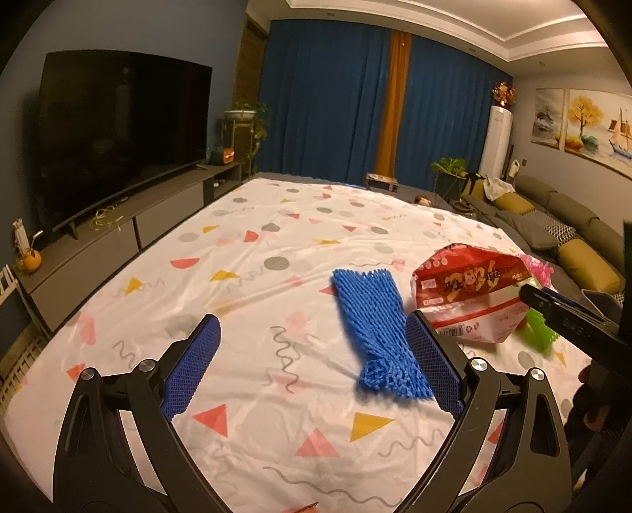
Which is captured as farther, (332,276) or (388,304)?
(332,276)

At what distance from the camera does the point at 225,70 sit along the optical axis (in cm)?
177.4

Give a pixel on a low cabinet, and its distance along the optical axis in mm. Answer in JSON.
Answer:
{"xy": [168, 209], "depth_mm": 1180}

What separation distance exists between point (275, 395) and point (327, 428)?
0.147ft

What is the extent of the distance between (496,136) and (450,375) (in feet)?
11.625

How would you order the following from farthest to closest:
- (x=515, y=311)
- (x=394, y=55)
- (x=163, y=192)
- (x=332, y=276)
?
1. (x=394, y=55)
2. (x=163, y=192)
3. (x=332, y=276)
4. (x=515, y=311)

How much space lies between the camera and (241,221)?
15.56 inches

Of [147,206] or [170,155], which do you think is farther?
[170,155]

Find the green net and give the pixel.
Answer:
(539,336)

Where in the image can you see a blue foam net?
(377, 332)

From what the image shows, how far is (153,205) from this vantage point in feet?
3.451

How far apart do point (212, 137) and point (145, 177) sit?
39.43 inches

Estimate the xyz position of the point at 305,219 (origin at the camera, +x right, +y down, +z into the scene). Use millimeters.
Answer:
(-14, -58, 430)

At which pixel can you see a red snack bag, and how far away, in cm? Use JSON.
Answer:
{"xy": [470, 296], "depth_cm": 21.9}

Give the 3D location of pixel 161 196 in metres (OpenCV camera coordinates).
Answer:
(-0.852, -0.307, 1.136)

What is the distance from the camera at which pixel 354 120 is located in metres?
2.753

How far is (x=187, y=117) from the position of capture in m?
1.353

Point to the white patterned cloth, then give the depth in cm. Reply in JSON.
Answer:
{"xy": [252, 284], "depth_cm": 25.8}

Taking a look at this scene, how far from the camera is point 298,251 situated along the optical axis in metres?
0.329

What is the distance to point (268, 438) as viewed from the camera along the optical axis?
0.396 ft

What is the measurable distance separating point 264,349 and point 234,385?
43mm

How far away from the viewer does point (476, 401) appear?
0.047 meters
